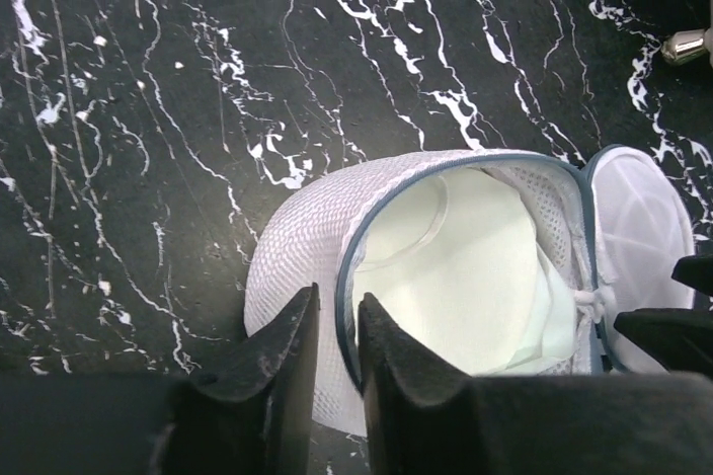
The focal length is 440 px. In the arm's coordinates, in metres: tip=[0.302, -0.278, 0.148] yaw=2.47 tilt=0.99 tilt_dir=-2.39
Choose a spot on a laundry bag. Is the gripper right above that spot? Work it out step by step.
Laundry bag: at (503, 246)
Where the gripper would land: (295, 296)
Gap right in the picture ≈ 0.090 m
Gap up in the picture ≈ 0.025 m
Picture right, in the arm's axes = (cos(yaw), sin(yaw)) = (cos(2.47), sin(2.47)) = (-0.783, 0.622)
Picture up, in the arm's axes = (-sin(yaw), cos(yaw)) = (-0.622, -0.783)
Move = gap right * picture right + gap up * picture up = 0.090 * (-0.783, 0.622) + 0.025 * (-0.622, -0.783) = (-0.086, 0.036) m
Goal = tip + move = (0.302, -0.278) + (-0.086, 0.036) = (0.216, -0.242) m
Distance to move = sqrt((-0.086)^2 + 0.036^2) = 0.093 m
Lined up (within 0.02 m)? 0.093 >= 0.02, so no
